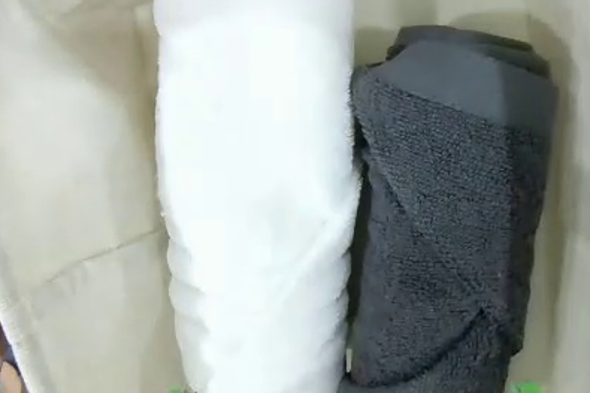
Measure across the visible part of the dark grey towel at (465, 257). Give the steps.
Actual span ≈ 6.9 cm
Opposite edges: (363, 254), (532, 260)
Span in the image = √((532 − 363)² + (260 − 254)²) = 169 px
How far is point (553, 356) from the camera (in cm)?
27.8
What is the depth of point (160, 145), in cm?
20.9
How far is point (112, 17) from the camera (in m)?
0.217
